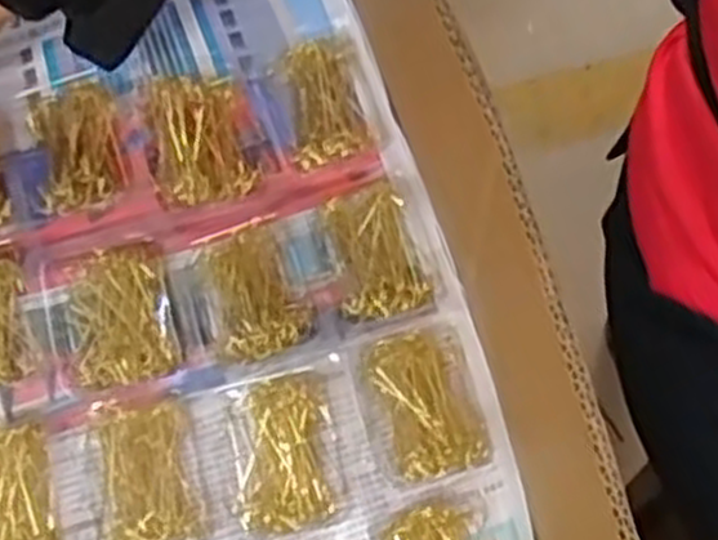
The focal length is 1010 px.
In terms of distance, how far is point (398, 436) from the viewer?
19.06 inches

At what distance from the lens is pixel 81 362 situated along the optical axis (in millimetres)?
498

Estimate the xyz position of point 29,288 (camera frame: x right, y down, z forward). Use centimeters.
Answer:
(-17.0, 1.0, 54.0)

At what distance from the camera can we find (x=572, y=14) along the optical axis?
1.189 m

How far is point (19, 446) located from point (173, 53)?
23.4 centimetres

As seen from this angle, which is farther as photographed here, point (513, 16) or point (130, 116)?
point (513, 16)

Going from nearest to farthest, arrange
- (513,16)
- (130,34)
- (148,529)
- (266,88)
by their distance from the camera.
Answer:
(148,529)
(130,34)
(266,88)
(513,16)

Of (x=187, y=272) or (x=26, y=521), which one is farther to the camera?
(x=187, y=272)

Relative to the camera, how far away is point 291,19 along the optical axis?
592mm

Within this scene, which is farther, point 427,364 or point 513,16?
point 513,16

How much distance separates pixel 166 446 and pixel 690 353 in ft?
0.830

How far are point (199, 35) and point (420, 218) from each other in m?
0.169

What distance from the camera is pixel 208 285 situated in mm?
532

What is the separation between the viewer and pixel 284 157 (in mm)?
569

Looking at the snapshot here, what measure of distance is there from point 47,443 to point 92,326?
60 mm

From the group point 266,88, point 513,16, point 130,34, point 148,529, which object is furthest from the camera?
point 513,16

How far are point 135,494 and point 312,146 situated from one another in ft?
0.654

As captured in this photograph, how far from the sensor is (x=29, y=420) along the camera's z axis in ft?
1.686

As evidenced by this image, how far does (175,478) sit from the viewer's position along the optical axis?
487 mm

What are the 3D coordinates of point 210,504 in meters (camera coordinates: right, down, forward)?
(-0.071, 0.113, 0.488)

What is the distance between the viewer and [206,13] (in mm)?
601

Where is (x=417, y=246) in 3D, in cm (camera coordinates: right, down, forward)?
(3.1, -1.2, 54.0)

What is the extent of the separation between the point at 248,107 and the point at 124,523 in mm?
240
